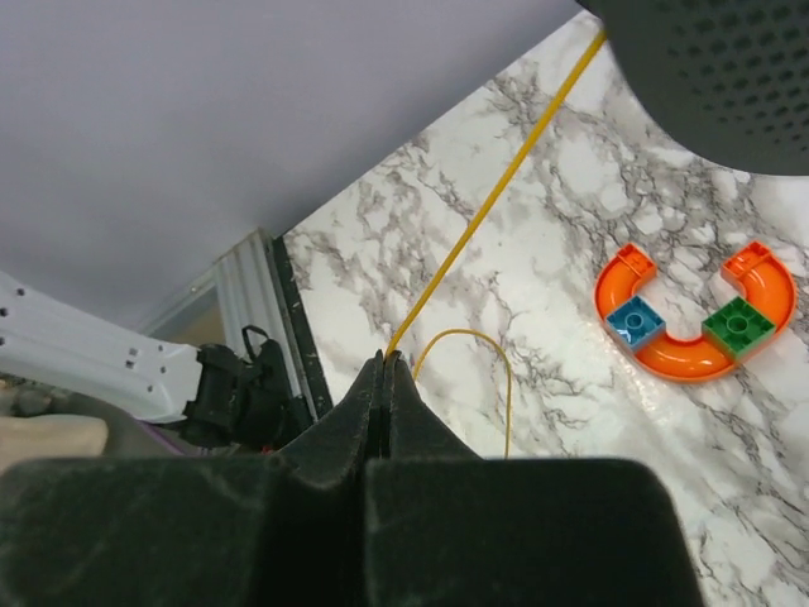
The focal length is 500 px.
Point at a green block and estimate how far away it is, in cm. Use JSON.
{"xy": [737, 329], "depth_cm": 35.4}
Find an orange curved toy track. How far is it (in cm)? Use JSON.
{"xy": [754, 271], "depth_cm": 37.7}
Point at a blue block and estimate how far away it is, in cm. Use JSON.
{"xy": [633, 323], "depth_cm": 39.0}
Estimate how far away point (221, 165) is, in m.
0.621
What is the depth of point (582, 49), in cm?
56.4
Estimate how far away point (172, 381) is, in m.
0.418
